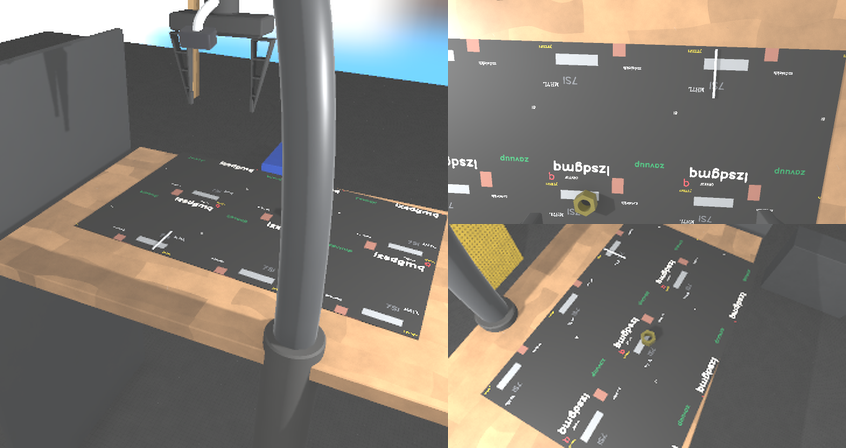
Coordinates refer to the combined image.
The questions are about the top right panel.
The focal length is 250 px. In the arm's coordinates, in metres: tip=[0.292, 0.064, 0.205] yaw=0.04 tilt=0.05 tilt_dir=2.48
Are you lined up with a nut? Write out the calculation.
Nut: pixel (582, 207)
Going straight down, the gripper lands at: (655, 114)
Error right in the image ≈ -0.117 m
Error up in the image ≈ -0.151 m
Image right, in the arm's axes = (cos(yaw), sin(yaw)) = (cos(0.04), sin(0.04)) = (0.999, 0.040)
Image up, in the arm's axes = (-sin(yaw), cos(yaw)) = (-0.040, 0.999)
Move = error right × image right + error up × image up = -0.117 × (0.999, 0.040) + (-0.151) × (-0.040, 0.999) = (-0.111, -0.156) m
New position = tip + move = (0.292, 0.064) + (-0.111, -0.156) = (0.181, -0.092) m
Distance to move = √((-0.111)² + (-0.156)²) = 0.191 m
Lined up (within 0.02 m)? 0.191 ≥ 0.02, so no
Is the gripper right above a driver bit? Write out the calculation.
Driver bit: pixel (715, 73)
Going straight down, the gripper lands at: (655, 114)
Error right in the image ≈ 0.086 m
Error up in the image ≈ 0.058 m
Image right, in the arm's axes = (cos(yaw), sin(yaw)) = (cos(0.04), sin(0.04)) = (0.999, 0.040)
Image up, in the arm's axes = (-sin(yaw), cos(yaw)) = (-0.040, 0.999)
Move = error right × image right + error up × image up = 0.086 × (0.999, 0.040) + 0.058 × (-0.040, 0.999) = (0.084, 0.061) m
New position = tip + move = (0.292, 0.064) + (0.084, 0.061) = (0.376, 0.125) m
Distance to move = √(0.084² + 0.061²) = 0.104 m
Lined up (within 0.02 m)? 0.104 ≥ 0.02, so no
